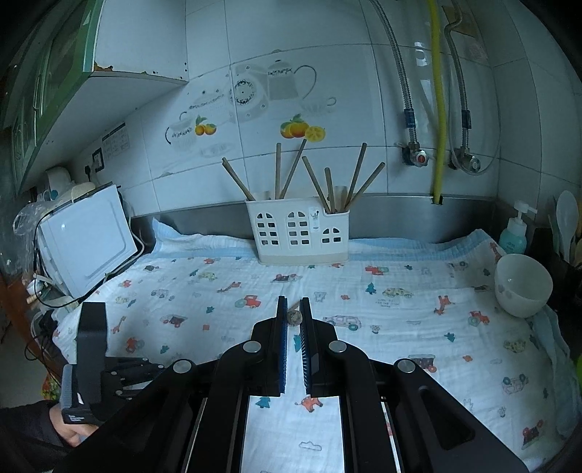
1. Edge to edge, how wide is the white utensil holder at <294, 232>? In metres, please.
The white utensil holder at <294, 232>: about 0.187 m.
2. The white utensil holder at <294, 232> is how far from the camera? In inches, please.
Approximately 16.7 in.
